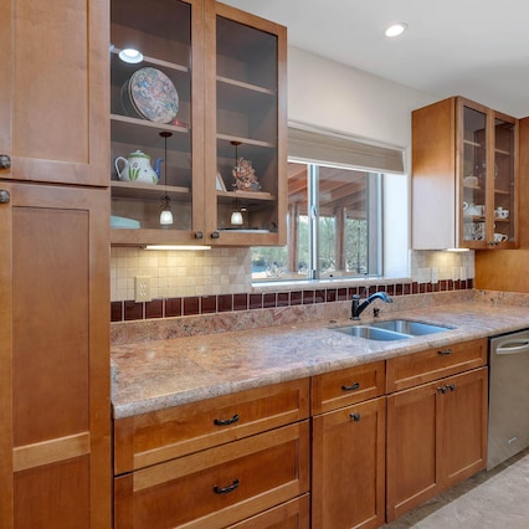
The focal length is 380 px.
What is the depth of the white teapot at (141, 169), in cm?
155.7
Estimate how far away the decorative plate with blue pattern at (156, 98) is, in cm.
158.1
